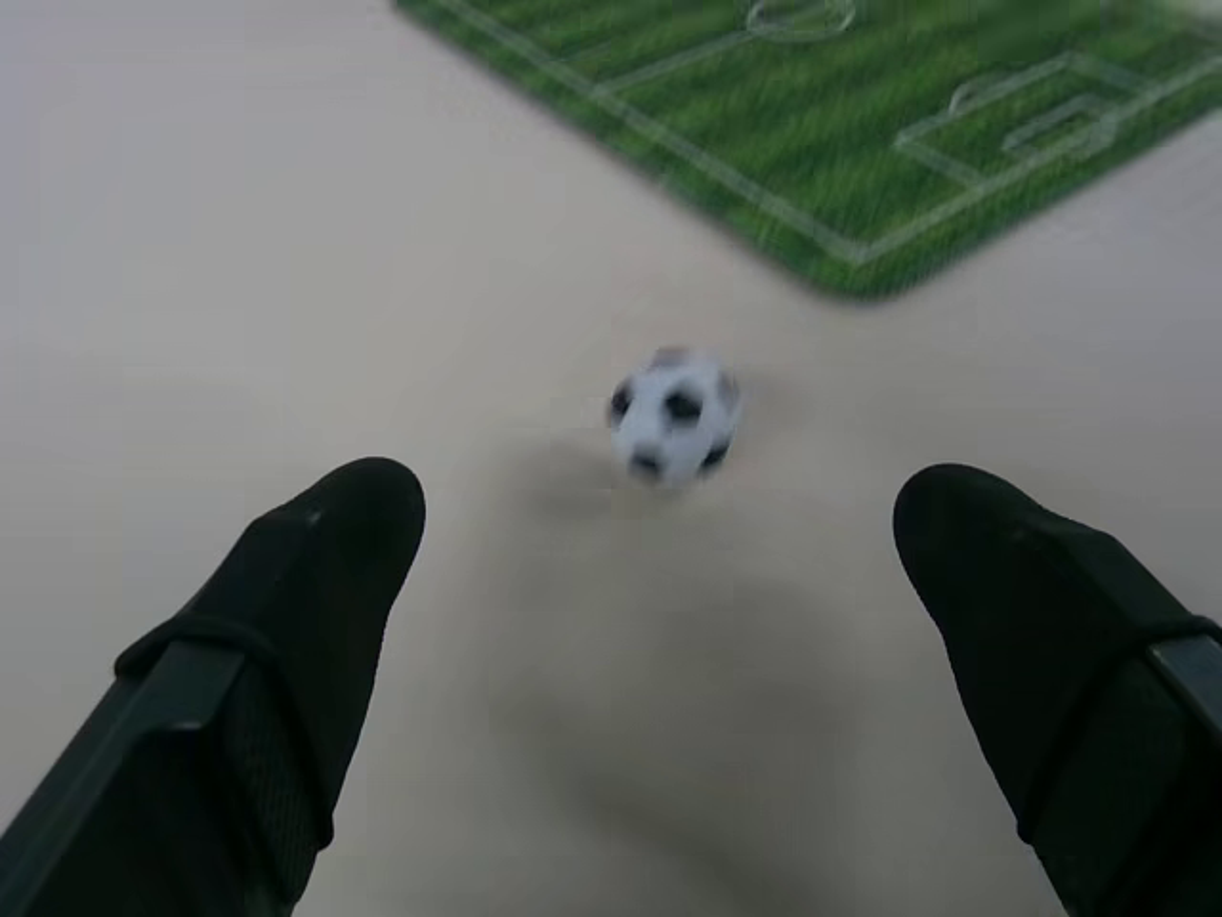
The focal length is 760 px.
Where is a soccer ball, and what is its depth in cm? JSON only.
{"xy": [673, 415], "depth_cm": 13.4}
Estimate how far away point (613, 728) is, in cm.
10.5
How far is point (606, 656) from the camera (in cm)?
11.2
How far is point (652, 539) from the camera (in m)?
0.13
